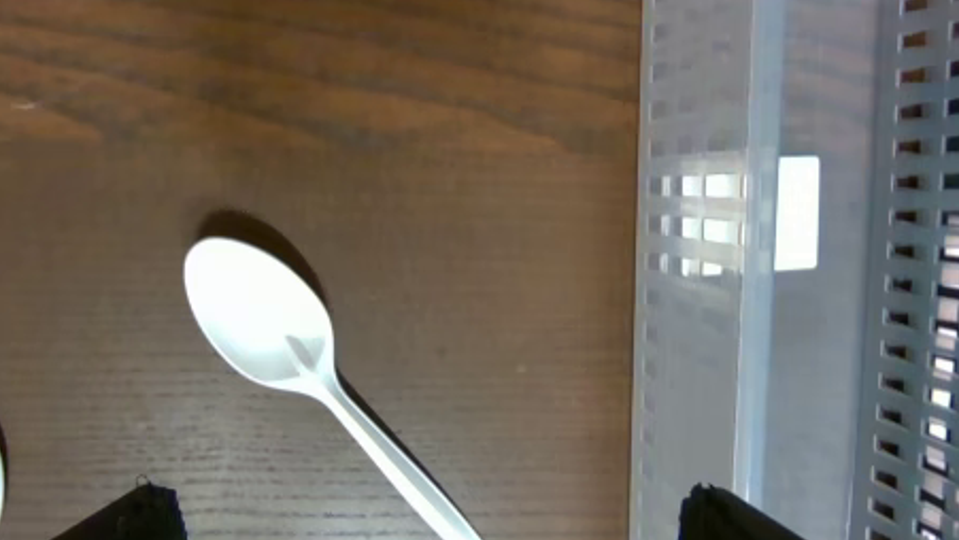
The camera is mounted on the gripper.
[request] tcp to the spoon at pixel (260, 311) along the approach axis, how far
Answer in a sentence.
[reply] The forward distance from the fingertips along the gripper's axis to the spoon at pixel (260, 311) is 13.8 cm.
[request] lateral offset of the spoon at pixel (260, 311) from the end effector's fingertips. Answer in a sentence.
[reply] The left/right gap between the gripper fingers and the spoon at pixel (260, 311) measures 5.6 cm to the left.
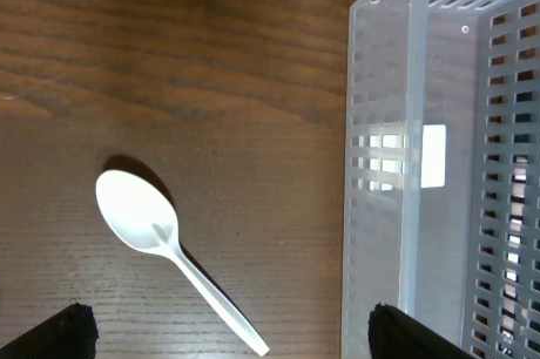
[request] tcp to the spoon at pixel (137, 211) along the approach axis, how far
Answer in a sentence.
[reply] The forward distance from the fingertips along the gripper's axis to the spoon at pixel (137, 211) is 13.8 cm.
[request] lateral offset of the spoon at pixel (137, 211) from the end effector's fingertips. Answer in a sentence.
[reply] The left/right gap between the gripper fingers and the spoon at pixel (137, 211) measures 5.6 cm to the left.
